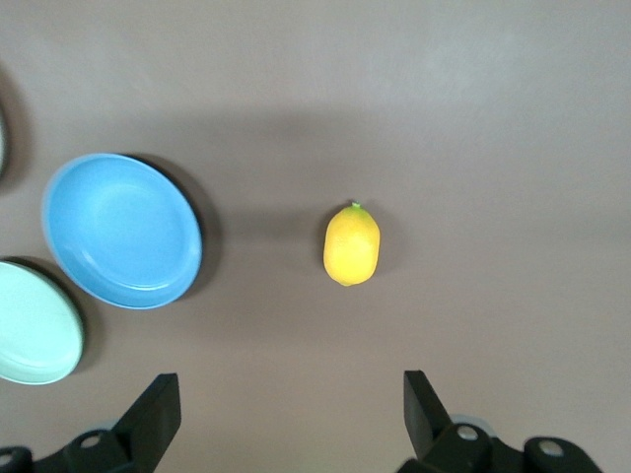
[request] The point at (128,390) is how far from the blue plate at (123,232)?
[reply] Looks like 26.6 cm.
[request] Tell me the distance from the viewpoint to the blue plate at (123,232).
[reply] Roughly 48.0 cm from the viewpoint.
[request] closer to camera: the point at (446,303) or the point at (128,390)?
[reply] It's the point at (446,303).
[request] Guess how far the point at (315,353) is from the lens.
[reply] Close to 51.5 cm.
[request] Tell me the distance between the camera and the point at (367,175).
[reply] I'd estimate 42.8 cm.
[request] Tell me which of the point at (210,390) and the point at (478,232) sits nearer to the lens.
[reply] The point at (478,232) is nearer.
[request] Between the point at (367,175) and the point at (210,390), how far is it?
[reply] I'd say 38.8 cm.
